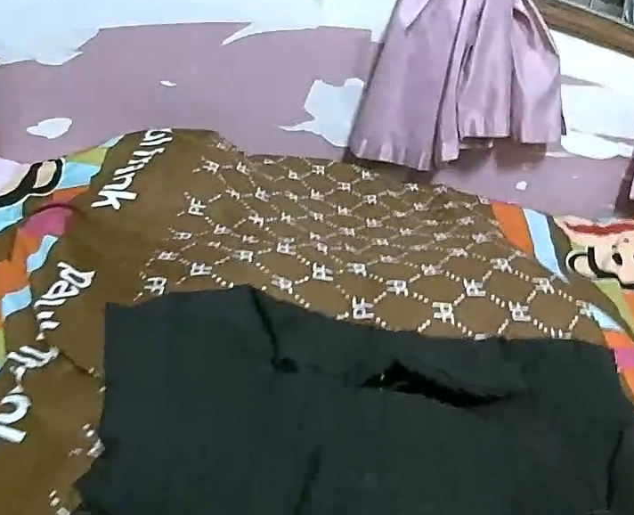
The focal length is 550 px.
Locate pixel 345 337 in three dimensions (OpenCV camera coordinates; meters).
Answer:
(0.027, 0.076, 0.519)

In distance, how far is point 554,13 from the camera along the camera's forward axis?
3.734ft

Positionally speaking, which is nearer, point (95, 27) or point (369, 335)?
point (369, 335)

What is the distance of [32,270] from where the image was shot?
28.24 inches

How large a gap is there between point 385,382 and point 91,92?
3.544 feet

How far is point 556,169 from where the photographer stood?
1307mm

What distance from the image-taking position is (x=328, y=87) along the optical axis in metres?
1.231

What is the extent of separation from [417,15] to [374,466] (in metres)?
1.022

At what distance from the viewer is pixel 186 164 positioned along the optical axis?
955 mm

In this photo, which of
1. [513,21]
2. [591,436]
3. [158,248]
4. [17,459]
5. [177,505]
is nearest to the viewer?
[177,505]

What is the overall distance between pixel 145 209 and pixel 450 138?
0.659 metres

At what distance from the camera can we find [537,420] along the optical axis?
0.466m

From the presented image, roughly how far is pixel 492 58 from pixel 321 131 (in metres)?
0.429

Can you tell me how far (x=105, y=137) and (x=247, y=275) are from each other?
80.2cm

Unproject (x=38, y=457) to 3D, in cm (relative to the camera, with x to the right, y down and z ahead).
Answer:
(-23.5, 15.6, 39.1)

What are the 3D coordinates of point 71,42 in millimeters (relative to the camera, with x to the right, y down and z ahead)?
(-576, -536, 1146)

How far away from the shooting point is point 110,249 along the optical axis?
0.761m

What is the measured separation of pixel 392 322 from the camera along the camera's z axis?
2.145 ft

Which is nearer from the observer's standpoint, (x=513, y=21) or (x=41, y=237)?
(x=41, y=237)

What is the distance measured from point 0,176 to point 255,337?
97.1 centimetres

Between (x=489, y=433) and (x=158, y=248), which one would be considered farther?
(x=158, y=248)

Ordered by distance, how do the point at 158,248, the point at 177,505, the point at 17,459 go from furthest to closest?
the point at 158,248, the point at 17,459, the point at 177,505

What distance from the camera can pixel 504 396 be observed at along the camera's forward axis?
49.3cm
